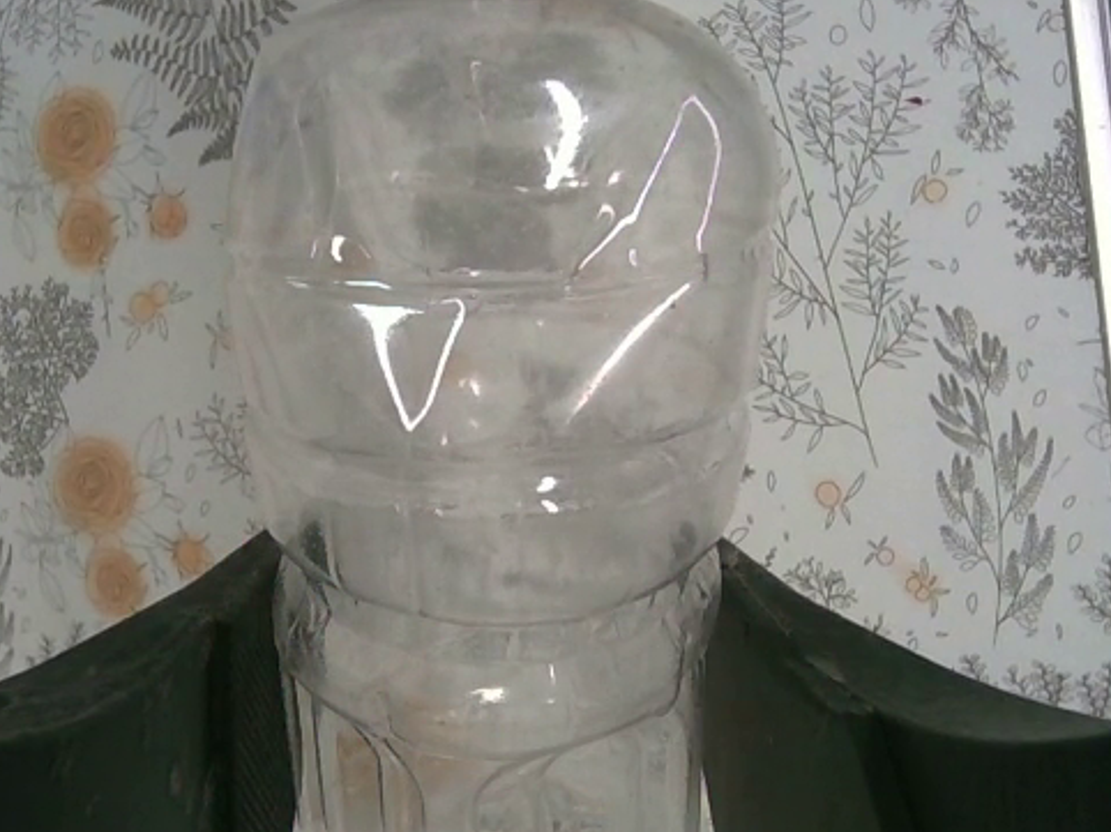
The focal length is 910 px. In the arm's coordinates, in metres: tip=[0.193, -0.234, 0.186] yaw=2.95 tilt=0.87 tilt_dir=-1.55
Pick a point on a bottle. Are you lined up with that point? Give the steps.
Bottle: at (503, 194)
Going straight down, the gripper lands at: (631, 465)
Error right in the image ≈ 0.015 m (measured in the arm's xy plane; from this camera angle, the point appears left of the landing spot)
Error up in the image ≈ 0.044 m
Image right, in the arm's axes = (cos(yaw), sin(yaw)) = (cos(2.95), sin(2.95)) = (-0.982, 0.190)
Image up, in the arm's axes = (-sin(yaw), cos(yaw)) = (-0.190, -0.982)
Move = error right · image right + error up · image up = 0.015 · (-0.982, 0.190) + 0.044 · (-0.190, -0.982) = (-0.023, -0.040) m
Target = tip + move = (0.193, -0.234) + (-0.023, -0.040) = (0.170, -0.274) m
Length of the move = √((-0.023)² + (-0.040)²) = 0.046 m
Lined up (within 0.02 m)? 0.046 ≥ 0.02, so no
